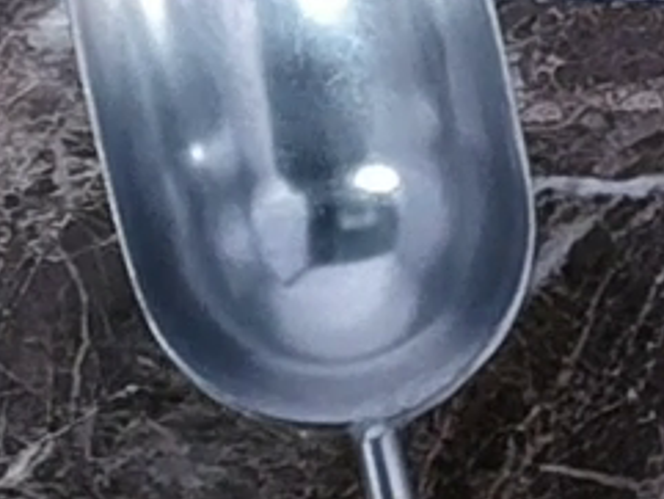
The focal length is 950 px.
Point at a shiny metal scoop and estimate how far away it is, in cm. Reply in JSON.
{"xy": [296, 70], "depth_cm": 12.2}
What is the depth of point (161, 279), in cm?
12.8
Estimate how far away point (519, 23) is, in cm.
17.6
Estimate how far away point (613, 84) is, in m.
0.173
